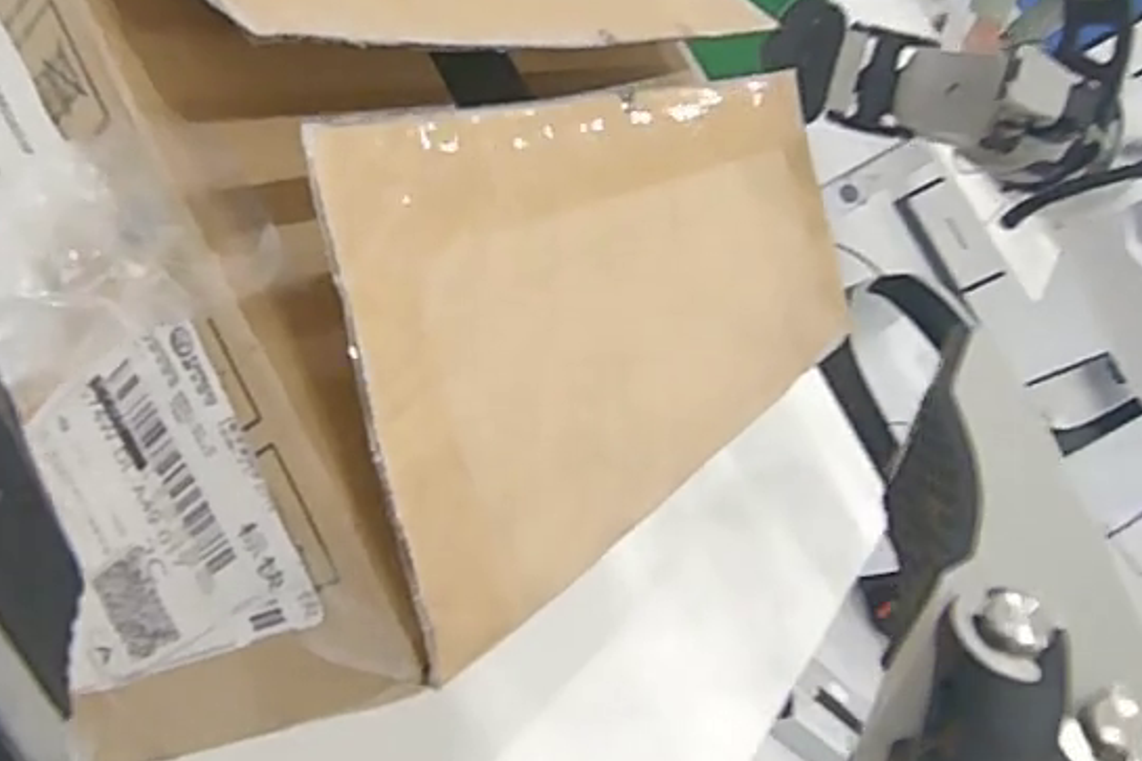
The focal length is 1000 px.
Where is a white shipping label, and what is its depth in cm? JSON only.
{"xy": [156, 487], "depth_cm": 23.4}
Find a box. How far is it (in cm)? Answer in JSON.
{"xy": [464, 340], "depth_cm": 22.2}
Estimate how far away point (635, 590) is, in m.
0.523
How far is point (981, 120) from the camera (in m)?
0.445
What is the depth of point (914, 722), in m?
0.081
